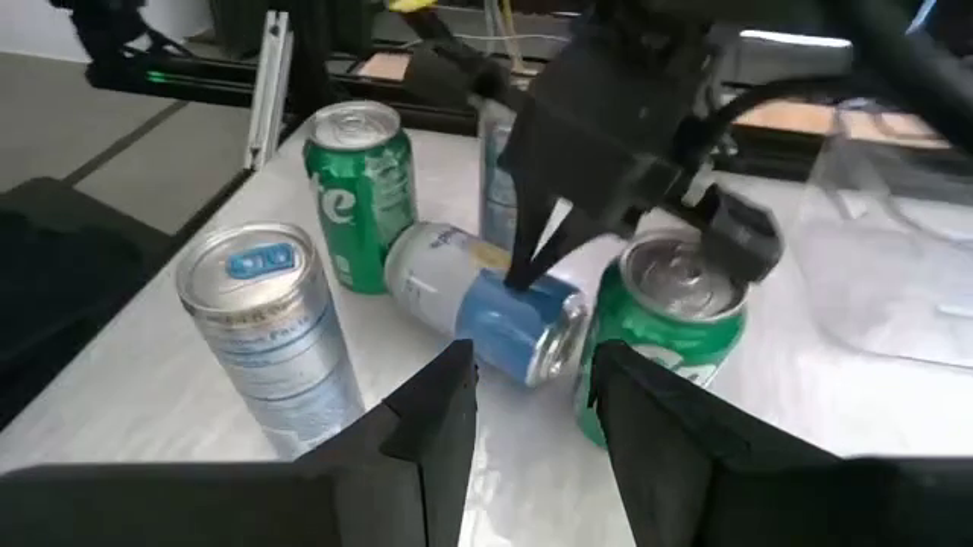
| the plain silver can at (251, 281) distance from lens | 19.0 centimeters |
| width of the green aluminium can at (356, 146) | 5.9 centimeters |
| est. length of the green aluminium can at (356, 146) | 12.7 centimeters |
